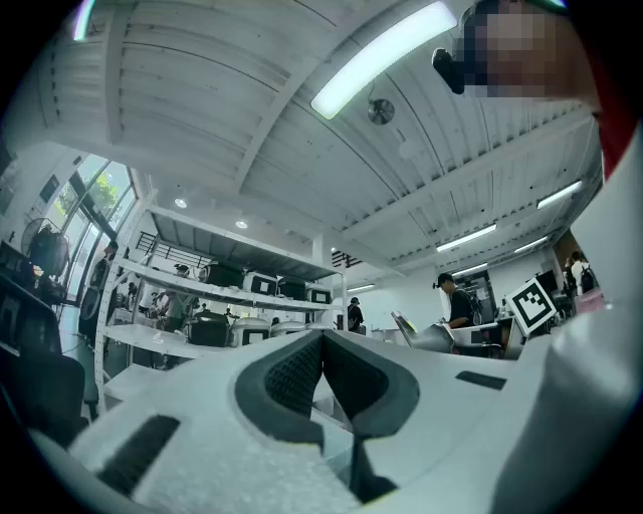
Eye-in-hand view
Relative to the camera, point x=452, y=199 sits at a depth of 1.89 m.
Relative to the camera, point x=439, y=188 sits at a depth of 1.58 m.
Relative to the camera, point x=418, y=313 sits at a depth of 4.05 m.
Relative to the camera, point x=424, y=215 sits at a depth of 2.33 m.
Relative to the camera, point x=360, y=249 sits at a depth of 3.26 m.
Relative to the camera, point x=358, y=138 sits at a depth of 1.29 m.
